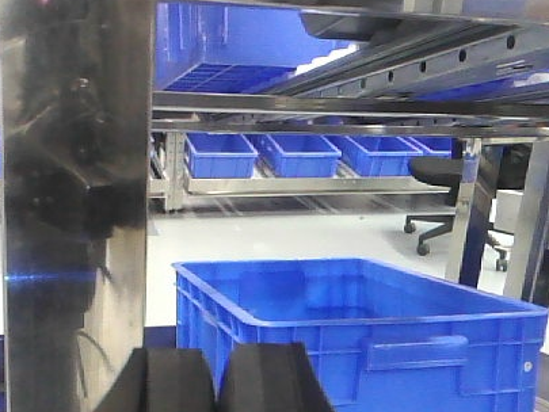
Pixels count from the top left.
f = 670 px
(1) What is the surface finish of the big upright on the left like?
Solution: Shiny and reflective, with smudges
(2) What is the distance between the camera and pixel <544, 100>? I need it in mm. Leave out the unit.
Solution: 669
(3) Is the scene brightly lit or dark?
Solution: Brightly lit
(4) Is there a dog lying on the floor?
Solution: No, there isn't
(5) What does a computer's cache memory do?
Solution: It keeps frequently used data close to the processor so it can be reached quickly.
